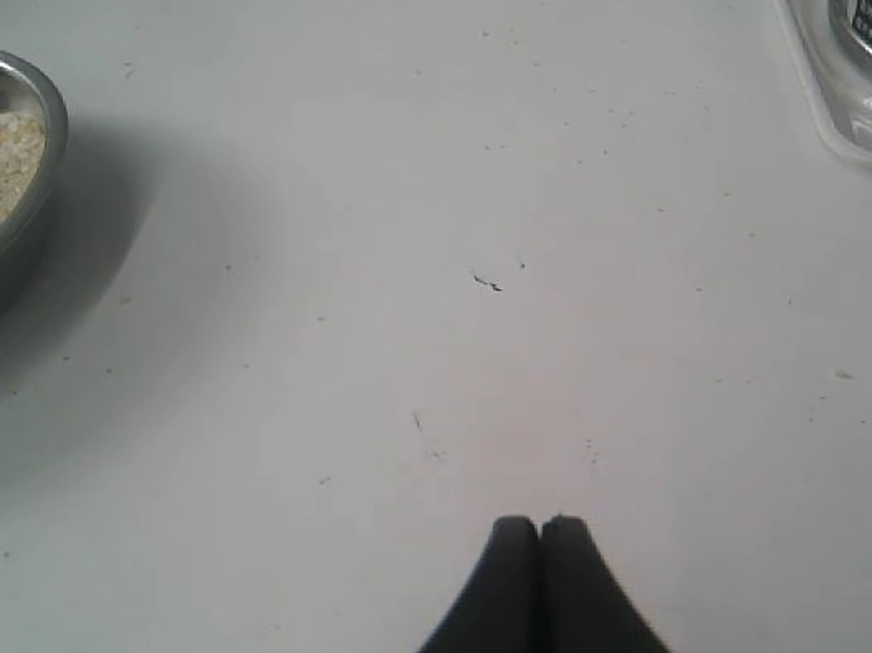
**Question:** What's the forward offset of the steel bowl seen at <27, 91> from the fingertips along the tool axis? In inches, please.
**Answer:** 10.8 in.

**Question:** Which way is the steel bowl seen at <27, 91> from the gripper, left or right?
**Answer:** Left.

